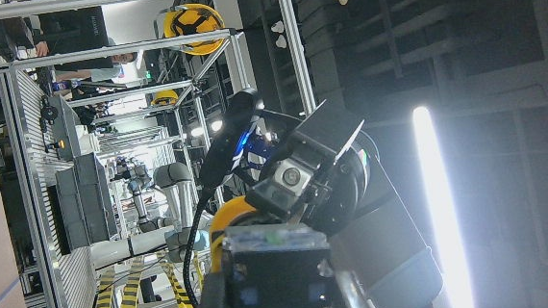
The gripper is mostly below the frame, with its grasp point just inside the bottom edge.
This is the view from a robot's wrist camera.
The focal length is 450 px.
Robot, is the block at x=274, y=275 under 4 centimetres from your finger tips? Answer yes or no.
yes
